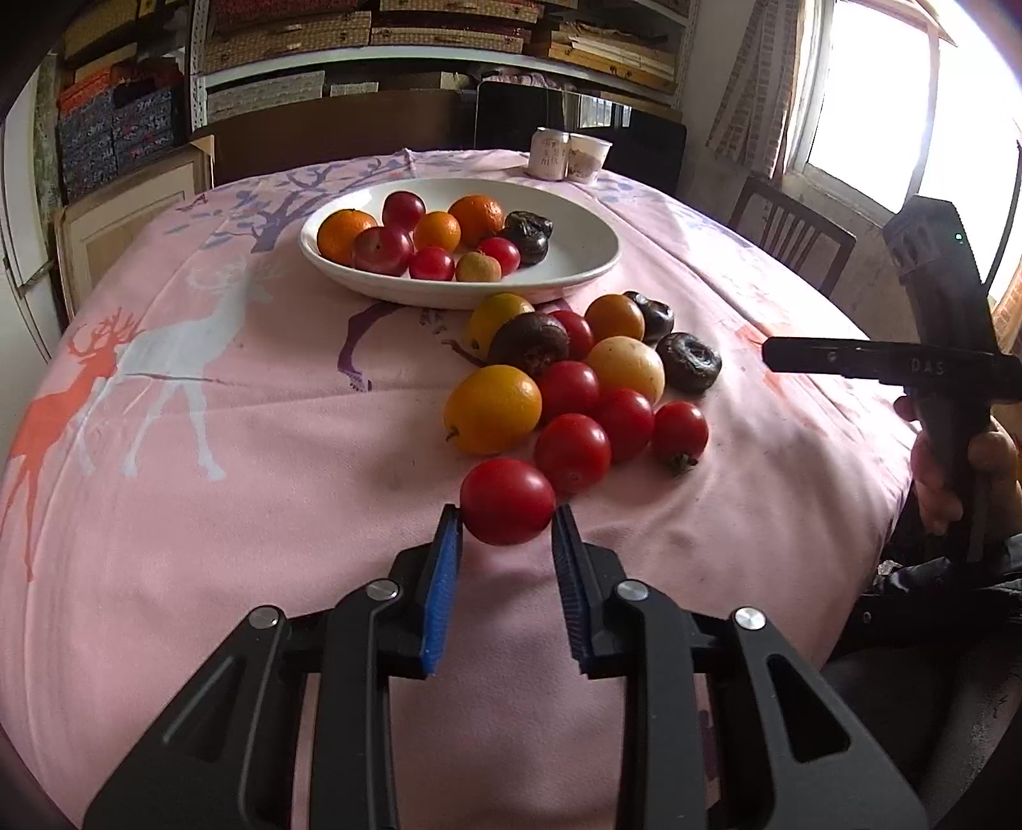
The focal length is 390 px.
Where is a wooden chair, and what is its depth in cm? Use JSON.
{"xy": [791, 239], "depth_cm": 75.9}
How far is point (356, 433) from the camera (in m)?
0.167
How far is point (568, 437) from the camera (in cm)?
14.9
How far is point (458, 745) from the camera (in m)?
0.082
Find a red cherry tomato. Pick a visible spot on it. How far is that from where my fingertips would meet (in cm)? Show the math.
Where the fingertips would meet: at (505, 523), depth ≈ 13.1 cm
Red cherry tomato: at (506, 500), depth ≈ 11.4 cm
Forward = object depth − fingertip depth = 11.4 − 13.1 = -1.7 cm
Right of the fingertips ≈ 0.1 cm
Down from the fingertips ≈ -1.1 cm
Total distance = √(forward² + right² + down²) = √((-1.7)² + 0.1² + (-1.1)²) = 2.0 cm
